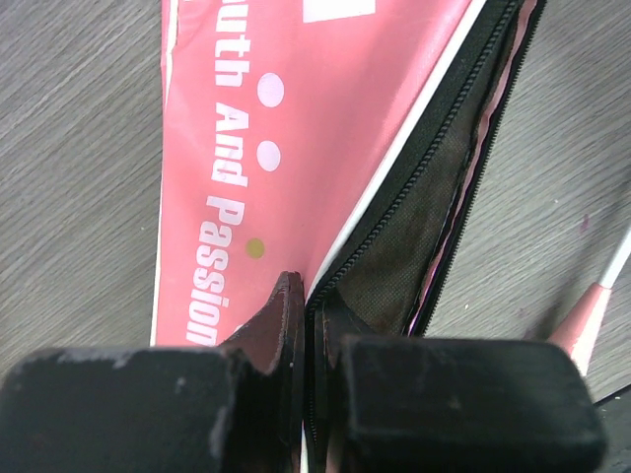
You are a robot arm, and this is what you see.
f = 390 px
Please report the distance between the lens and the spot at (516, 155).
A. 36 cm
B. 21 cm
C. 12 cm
B. 21 cm
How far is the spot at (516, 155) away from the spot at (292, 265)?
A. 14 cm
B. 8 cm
A. 14 cm
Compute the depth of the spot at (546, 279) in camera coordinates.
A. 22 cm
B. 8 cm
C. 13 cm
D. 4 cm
A. 22 cm
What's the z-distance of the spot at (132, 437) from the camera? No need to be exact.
3 cm
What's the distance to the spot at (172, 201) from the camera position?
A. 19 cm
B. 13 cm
A. 19 cm
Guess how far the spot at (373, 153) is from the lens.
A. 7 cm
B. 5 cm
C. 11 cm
C. 11 cm
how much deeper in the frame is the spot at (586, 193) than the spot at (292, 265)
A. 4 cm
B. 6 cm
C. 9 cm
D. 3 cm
B. 6 cm
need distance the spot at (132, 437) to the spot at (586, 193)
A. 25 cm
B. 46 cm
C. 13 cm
A. 25 cm
